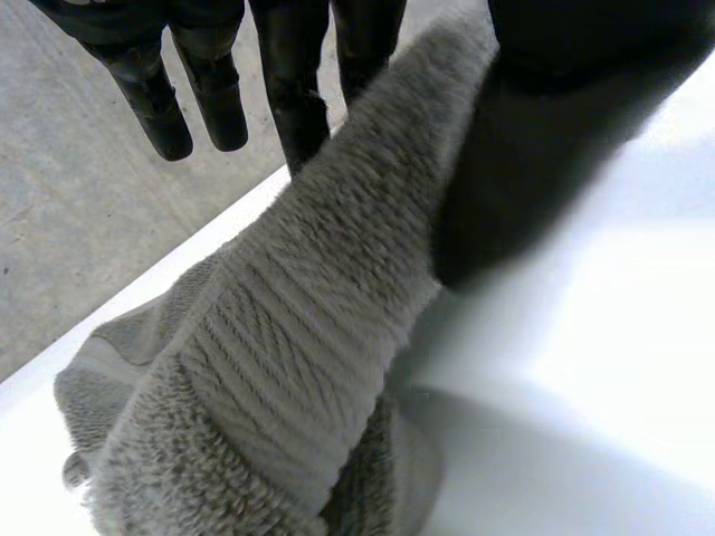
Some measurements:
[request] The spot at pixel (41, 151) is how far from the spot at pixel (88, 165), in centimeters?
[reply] 5.1
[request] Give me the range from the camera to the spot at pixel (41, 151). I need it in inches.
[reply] 21.1
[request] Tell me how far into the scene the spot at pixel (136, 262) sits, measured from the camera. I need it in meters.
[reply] 0.611
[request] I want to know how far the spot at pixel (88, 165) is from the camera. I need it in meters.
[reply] 0.569
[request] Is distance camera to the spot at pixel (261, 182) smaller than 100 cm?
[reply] yes
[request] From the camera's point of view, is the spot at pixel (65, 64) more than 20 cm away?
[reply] yes
